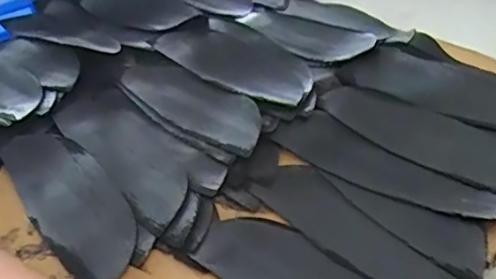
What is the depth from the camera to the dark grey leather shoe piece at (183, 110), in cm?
36.2
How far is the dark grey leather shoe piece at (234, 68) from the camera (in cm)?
39.0
